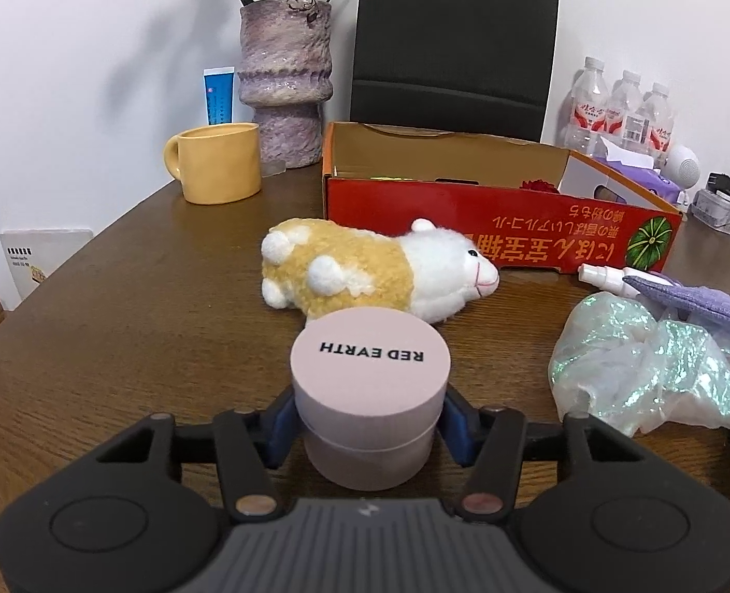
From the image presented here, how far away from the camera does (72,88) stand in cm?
52.5

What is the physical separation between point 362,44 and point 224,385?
421 mm

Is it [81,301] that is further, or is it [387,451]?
[81,301]

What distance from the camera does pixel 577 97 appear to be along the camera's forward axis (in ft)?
1.55

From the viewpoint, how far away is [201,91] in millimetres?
546

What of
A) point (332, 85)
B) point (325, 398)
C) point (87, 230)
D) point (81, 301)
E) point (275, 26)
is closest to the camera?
point (325, 398)

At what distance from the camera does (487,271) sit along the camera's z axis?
213 millimetres

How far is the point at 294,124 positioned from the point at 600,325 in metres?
0.45

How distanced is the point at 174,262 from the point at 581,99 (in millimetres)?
584

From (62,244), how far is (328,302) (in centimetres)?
90.2

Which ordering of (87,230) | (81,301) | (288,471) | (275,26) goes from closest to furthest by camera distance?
(288,471), (81,301), (275,26), (87,230)

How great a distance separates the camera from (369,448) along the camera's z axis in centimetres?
11.2

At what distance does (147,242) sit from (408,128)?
0.32 metres

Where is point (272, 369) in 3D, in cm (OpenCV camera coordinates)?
(-4.8, 3.7, 19.4)

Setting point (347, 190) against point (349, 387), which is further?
point (347, 190)

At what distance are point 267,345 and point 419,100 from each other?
1.225 ft

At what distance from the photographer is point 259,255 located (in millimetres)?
296

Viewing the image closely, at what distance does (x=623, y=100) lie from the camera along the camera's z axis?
46.5 centimetres

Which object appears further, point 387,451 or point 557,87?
point 557,87

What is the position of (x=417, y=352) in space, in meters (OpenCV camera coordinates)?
(0.017, 0.019, 0.126)

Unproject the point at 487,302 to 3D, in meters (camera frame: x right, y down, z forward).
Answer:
(0.083, 0.004, 0.253)

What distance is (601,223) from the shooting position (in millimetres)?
267

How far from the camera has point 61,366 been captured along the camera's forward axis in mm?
177
